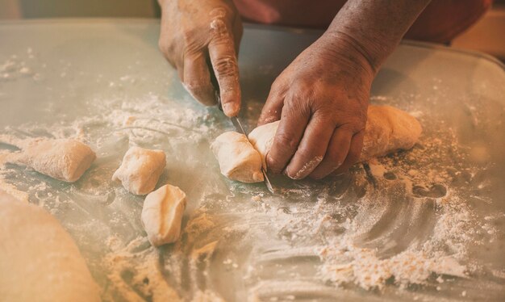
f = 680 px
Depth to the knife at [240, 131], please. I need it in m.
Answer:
0.747 meters
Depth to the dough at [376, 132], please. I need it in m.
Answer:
0.705 meters
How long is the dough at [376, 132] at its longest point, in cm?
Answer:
18.1 centimeters
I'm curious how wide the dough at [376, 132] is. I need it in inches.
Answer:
2.2 inches
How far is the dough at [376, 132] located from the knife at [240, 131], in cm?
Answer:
14.7 centimeters
